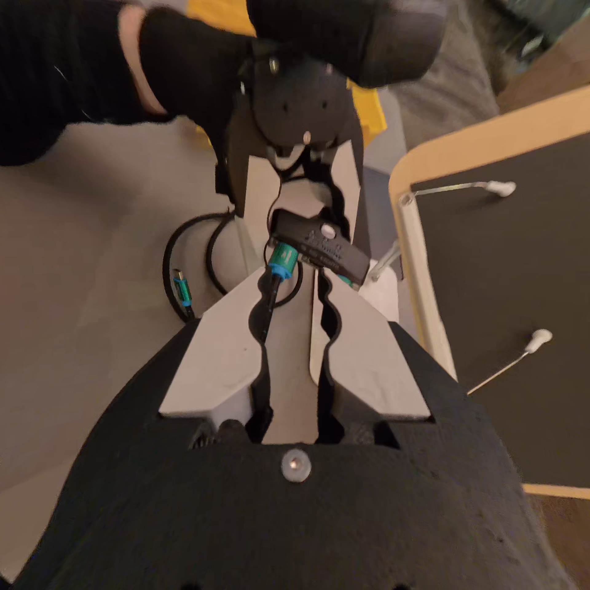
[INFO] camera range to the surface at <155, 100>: 8.3 inches
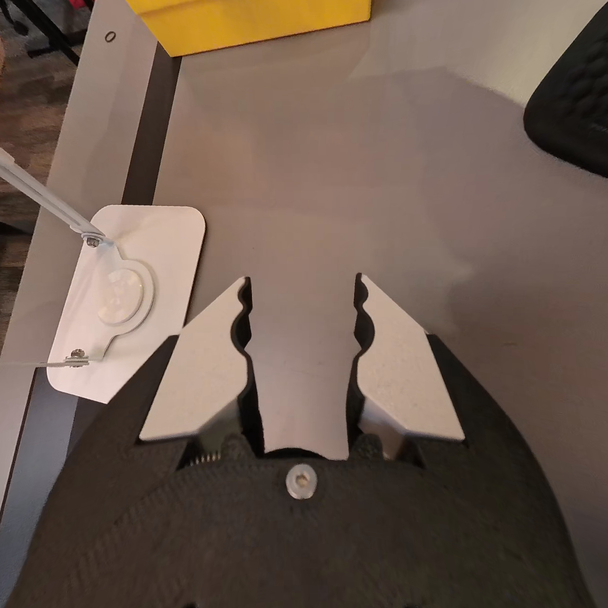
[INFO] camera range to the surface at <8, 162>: 7.2 inches
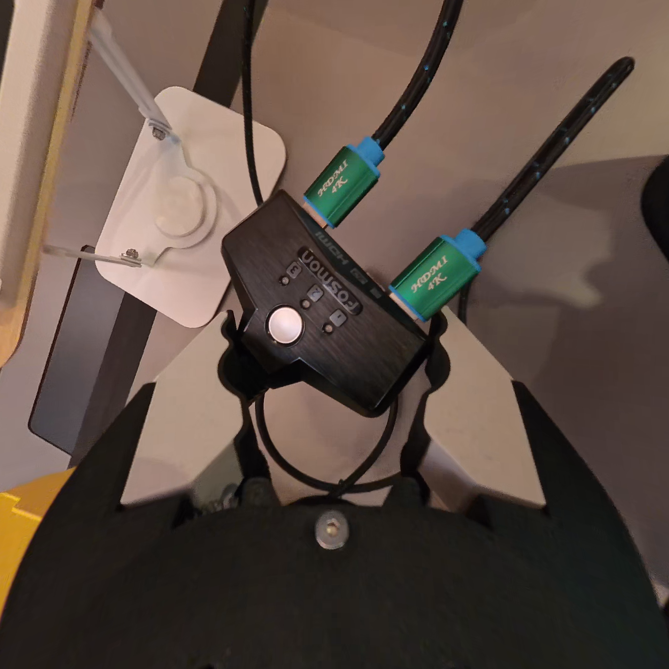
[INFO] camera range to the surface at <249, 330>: 4.6 inches
